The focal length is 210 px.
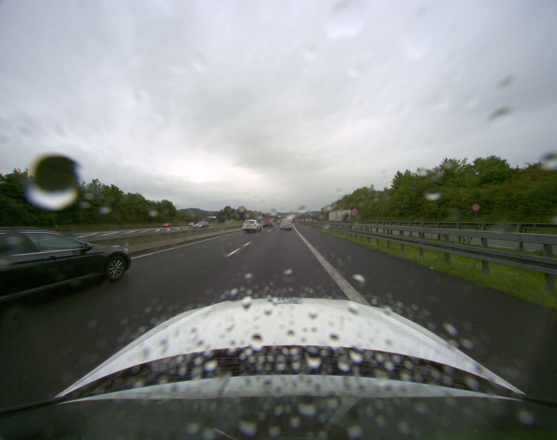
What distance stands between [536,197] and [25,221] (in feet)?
216

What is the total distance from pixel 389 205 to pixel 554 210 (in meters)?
27.2

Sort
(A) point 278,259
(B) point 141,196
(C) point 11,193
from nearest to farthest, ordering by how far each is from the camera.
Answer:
(A) point 278,259 → (C) point 11,193 → (B) point 141,196

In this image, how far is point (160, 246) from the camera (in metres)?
12.2

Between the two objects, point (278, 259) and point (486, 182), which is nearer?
point (278, 259)

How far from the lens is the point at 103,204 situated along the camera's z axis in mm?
51580

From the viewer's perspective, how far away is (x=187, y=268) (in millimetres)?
6650

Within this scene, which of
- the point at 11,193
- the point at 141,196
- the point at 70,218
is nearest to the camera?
the point at 11,193

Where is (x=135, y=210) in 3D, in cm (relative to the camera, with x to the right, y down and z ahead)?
(-4694, -255, 6642)

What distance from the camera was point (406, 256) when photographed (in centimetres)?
814

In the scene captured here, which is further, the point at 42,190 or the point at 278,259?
the point at 42,190

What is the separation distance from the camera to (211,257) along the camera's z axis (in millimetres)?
8781

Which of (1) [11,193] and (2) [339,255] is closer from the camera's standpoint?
(2) [339,255]

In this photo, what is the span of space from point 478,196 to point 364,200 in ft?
153

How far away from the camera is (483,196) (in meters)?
23.5

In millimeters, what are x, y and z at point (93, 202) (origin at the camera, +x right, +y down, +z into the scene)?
(-43867, -3722, 48385)

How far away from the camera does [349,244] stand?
42.1ft

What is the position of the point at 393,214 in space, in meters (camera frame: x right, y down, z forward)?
(23.64, -0.87, 44.41)

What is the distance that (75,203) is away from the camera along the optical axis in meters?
41.3

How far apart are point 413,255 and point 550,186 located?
67.1ft

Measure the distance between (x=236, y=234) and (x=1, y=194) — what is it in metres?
38.3

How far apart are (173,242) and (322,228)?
2295 cm

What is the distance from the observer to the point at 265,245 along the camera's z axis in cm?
1246
